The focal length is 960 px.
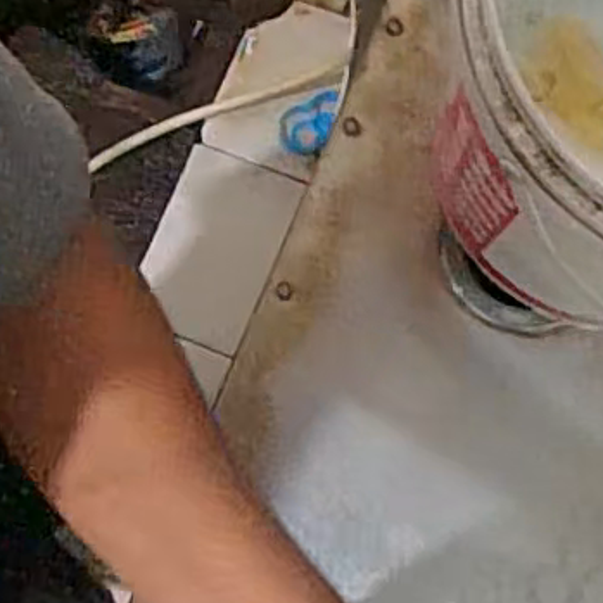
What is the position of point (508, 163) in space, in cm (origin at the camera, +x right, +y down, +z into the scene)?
(10.9, -7.3, 49.7)

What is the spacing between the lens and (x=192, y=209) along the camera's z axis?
5.014 ft

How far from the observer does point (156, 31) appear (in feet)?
5.349

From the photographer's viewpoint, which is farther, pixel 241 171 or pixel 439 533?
pixel 241 171

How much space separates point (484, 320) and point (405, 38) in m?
0.241

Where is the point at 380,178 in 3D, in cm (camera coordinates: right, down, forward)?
(6.4, -9.9, 76.7)

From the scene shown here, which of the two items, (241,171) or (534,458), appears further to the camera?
(241,171)

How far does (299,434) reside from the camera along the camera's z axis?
73.9 centimetres

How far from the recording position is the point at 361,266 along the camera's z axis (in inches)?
29.79

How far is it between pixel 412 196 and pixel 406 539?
25.5 centimetres

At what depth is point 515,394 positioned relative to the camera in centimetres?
75.0

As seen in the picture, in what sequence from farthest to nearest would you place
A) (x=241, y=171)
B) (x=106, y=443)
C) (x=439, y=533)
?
1. (x=241, y=171)
2. (x=439, y=533)
3. (x=106, y=443)

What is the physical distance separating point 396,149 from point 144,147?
2.665ft

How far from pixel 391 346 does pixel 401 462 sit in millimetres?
85

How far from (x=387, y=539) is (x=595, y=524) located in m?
0.152

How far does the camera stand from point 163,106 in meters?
1.494

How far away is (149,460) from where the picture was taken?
16.89 inches

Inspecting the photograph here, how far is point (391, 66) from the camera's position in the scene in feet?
2.566

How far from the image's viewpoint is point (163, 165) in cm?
150.9

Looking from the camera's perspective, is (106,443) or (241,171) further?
(241,171)

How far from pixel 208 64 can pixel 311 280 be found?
970mm

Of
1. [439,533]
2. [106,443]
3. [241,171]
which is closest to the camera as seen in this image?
[106,443]

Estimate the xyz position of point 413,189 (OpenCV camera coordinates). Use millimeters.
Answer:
(90, -90, 761)
